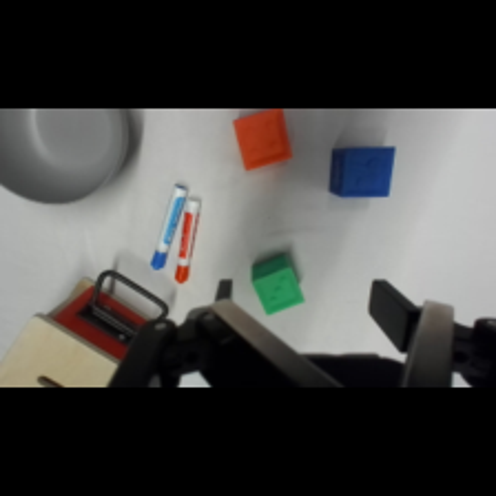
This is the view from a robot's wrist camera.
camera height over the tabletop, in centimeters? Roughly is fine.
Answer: 36 centimeters
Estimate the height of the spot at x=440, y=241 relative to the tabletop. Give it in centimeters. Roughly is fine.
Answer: 0 centimeters
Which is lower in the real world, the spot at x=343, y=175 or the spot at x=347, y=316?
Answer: the spot at x=347, y=316
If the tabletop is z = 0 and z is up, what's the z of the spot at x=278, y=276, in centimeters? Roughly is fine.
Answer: 5 centimeters
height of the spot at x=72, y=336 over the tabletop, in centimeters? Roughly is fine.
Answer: 10 centimeters
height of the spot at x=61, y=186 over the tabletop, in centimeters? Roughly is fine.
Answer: 2 centimeters
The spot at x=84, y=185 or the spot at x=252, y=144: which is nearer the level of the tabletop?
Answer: the spot at x=84, y=185
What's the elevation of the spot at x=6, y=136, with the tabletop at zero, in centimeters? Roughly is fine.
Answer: 2 centimeters
